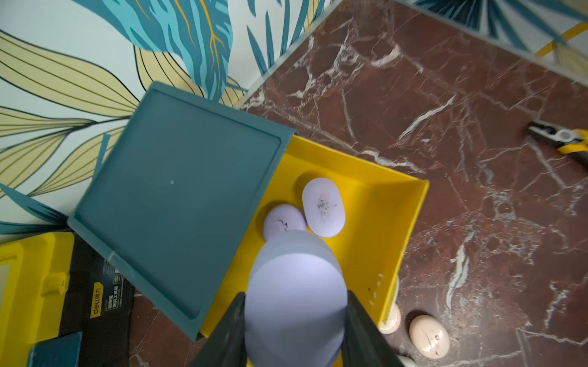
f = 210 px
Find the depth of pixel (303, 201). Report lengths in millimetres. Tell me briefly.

About 217 mm.

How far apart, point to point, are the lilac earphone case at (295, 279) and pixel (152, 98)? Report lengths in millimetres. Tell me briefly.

I get 277 mm.

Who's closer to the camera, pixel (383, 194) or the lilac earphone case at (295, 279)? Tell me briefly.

The lilac earphone case at (295, 279) is closer to the camera.

